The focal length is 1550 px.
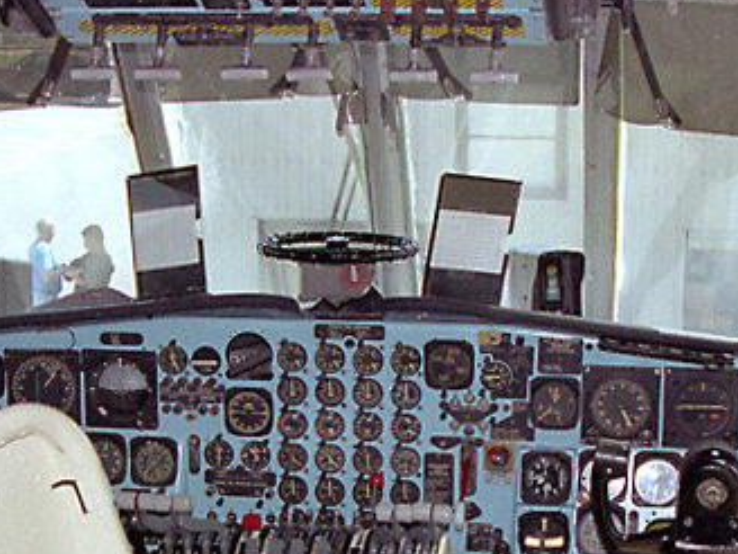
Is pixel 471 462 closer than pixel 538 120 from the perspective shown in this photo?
Yes

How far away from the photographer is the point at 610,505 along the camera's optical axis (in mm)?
4970

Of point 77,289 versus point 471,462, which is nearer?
point 471,462

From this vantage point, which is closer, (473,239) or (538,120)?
(473,239)

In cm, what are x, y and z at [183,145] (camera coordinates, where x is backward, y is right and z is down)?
(-632, -74, -52)

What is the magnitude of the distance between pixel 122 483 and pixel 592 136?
221 centimetres

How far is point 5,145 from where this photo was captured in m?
6.93

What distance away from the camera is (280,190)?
6423 mm

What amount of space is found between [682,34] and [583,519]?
170 cm

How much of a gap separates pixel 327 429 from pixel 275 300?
46cm

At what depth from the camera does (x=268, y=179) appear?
6.43 metres

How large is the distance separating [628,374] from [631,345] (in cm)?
10

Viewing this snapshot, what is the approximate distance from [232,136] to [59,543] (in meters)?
4.51

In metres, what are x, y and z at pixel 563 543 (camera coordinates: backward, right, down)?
(-5.01, 0.64, 0.87)

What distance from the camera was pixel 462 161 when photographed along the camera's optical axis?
21.3 feet

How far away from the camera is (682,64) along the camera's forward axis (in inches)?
215

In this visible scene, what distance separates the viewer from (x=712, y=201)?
24.1 feet

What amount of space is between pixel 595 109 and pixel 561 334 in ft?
4.03

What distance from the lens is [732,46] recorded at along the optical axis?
5.40 metres

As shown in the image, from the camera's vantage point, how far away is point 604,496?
4.78 m

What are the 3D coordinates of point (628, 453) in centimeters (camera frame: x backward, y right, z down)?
(-498, 84, 57)
